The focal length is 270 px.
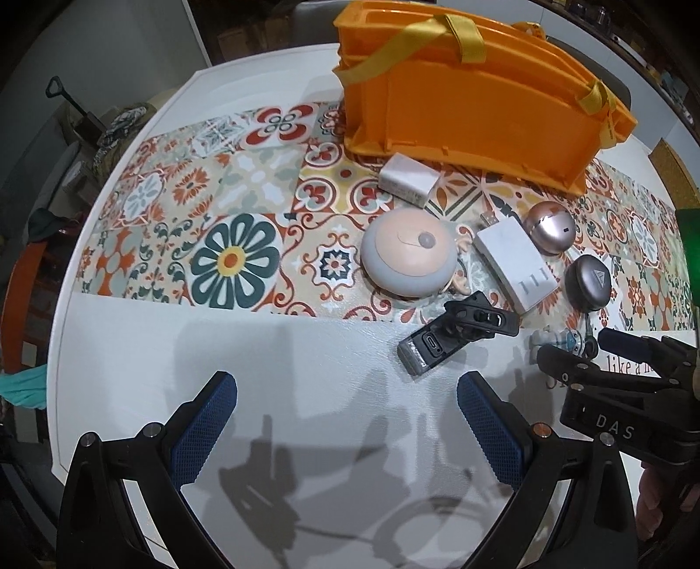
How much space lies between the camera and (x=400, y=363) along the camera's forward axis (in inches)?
7.25

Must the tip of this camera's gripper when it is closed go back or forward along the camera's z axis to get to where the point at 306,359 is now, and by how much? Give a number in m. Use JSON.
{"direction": "forward", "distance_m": 0.059}

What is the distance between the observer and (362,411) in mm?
175

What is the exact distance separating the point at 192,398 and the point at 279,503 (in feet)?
0.35

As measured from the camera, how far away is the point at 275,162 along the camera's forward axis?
0.837 ft

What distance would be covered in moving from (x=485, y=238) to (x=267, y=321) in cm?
18.5

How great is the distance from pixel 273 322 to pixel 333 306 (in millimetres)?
47

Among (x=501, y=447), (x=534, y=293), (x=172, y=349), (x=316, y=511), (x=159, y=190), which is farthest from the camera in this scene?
(x=159, y=190)

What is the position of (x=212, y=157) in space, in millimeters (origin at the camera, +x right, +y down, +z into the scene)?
(-166, -173, 270)

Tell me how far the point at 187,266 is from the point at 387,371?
0.20m

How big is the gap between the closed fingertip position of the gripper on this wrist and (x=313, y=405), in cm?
6.7

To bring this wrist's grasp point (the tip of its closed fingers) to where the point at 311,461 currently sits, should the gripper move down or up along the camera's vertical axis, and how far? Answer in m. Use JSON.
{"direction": "down", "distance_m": 0.082}

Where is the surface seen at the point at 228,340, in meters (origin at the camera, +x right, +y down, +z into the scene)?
(-0.094, 0.034, 0.197)

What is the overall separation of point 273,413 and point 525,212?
0.29m

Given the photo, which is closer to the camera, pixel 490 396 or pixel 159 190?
pixel 490 396

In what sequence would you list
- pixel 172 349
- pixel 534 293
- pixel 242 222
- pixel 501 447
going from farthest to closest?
pixel 242 222 > pixel 172 349 > pixel 534 293 > pixel 501 447

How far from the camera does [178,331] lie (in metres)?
0.20

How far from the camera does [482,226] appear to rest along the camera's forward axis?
0.22 m

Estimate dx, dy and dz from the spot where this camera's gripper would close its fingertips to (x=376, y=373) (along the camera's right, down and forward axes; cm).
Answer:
(2.1, 1.8, 5.3)

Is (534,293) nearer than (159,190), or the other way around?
(534,293)

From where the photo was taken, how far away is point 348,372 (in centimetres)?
18.4

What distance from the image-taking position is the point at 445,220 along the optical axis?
219 millimetres

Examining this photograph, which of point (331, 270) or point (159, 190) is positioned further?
point (159, 190)

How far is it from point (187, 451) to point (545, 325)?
252 millimetres

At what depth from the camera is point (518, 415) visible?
0.237ft

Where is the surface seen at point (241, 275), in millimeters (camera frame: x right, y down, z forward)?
(-89, -19, 214)

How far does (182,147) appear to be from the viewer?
0.29 meters
